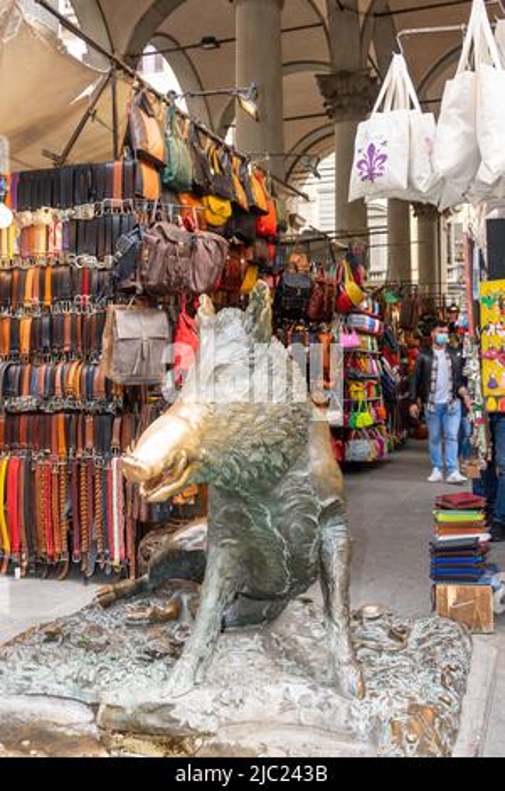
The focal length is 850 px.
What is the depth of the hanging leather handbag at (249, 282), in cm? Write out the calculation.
Endpoints: (254, 264), (245, 296)
Physical size: about 30.1 cm
Size in pixels = sqrt((254 - 245)^2 + (296 - 264)^2) = 33 px
Depth = focal length * physical size / size in pixels = 850 * 30.1 / 33 = 775.3 cm
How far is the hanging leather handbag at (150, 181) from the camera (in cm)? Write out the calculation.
Endpoints: (148, 164), (148, 201)
Physical size: about 26.5 cm
Size in pixels = 201 - 164 = 37 px
Depth = focal length * physical size / size in pixels = 850 * 26.5 / 37 = 608.8 cm
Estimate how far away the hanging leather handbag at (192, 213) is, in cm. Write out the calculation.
Endpoints: (188, 192), (195, 230)
Physical size: about 30.4 cm
Size in pixels = sqrt((195 - 188)^2 + (230 - 192)^2) = 39 px
Depth = focal length * physical size / size in pixels = 850 * 30.4 / 39 = 662.6 cm
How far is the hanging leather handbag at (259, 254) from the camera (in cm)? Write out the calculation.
Endpoints: (260, 239), (260, 267)
Physical size: about 26.3 cm
Size in pixels = 267 - 239 = 28 px
Depth = focal length * physical size / size in pixels = 850 * 26.3 / 28 = 798.4 cm
